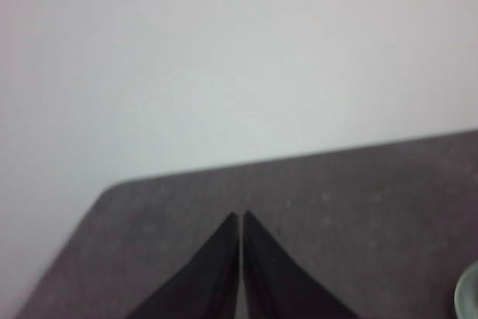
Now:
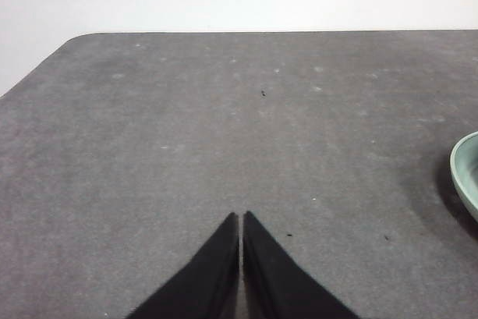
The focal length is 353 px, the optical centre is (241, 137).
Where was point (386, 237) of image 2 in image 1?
out of view
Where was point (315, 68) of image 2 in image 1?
[322, 195]
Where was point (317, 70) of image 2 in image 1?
[325, 198]
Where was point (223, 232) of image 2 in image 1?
on the gripper
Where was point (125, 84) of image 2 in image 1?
[155, 236]
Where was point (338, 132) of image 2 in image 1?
[350, 271]
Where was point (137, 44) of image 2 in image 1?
[162, 189]
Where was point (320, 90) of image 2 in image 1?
[330, 221]
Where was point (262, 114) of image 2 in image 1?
hidden
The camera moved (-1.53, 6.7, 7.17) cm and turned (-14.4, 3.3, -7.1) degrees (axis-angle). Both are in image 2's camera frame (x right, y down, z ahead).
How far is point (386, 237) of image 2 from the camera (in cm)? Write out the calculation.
In image 1: out of view, so can't triangulate
Depth by eye ≈ 26.6 cm
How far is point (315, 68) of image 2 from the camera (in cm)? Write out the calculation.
In image 1: (322, 195)
Lens distortion: small
Without the rotation = (322, 195) rotated by (14.4, -3.3, 7.1) degrees = (298, 114)
Shift in y = 114 - 68 = 46 px
Pixels from centre = 114 - 137 = -23 px
Depth = (focal length × move down - pixels from centre × move ahead) / shift = (353 × 6.7 - (-23) × 7.17) / 46 = (2365.1 - (-164.91)) / 46 = 2530.01 / 46 = 55.0 cm
